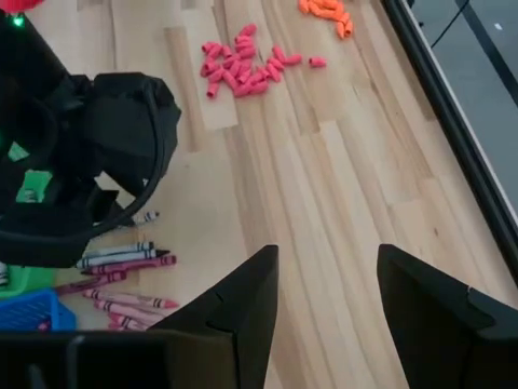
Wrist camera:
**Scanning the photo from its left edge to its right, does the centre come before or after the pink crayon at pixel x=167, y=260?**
after

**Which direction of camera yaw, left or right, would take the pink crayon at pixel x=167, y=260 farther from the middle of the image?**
right

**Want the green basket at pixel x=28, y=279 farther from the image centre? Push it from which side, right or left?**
right

